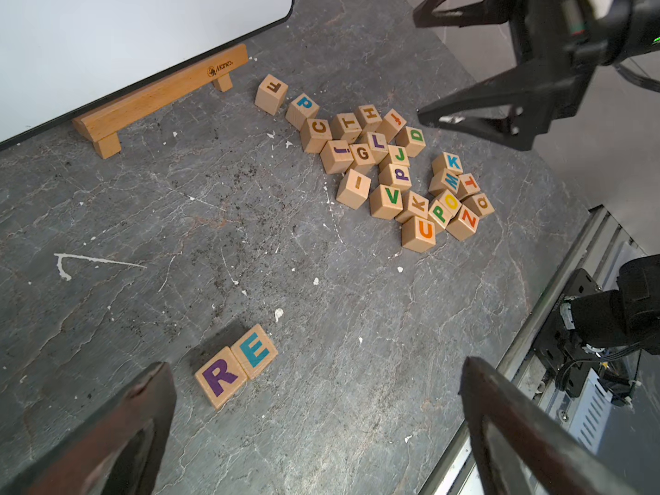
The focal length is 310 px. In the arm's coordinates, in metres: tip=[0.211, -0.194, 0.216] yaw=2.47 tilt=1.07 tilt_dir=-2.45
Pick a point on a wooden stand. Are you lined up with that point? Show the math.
Wooden stand: at (100, 123)
Spot straight below the gripper: (231, 402)
Offset right in the picture ≈ -0.144 m
Offset up in the picture ≈ 0.188 m
Picture right, in the arm's axes = (cos(yaw), sin(yaw)) = (cos(2.47), sin(2.47)) = (-0.783, 0.622)
Picture up, in the arm's axes = (-sin(yaw), cos(yaw)) = (-0.622, -0.783)
Move = offset right × picture right + offset up × picture up = -0.144 × (-0.783, 0.622) + 0.188 × (-0.622, -0.783) = (-0.004, -0.237) m
Goal = tip + move = (0.211, -0.194) + (-0.004, -0.237) = (0.207, -0.431) m
Distance to move = √((-0.004)² + (-0.237)²) = 0.237 m
Lined up (within 0.02 m)? 0.237 ≥ 0.02, so no
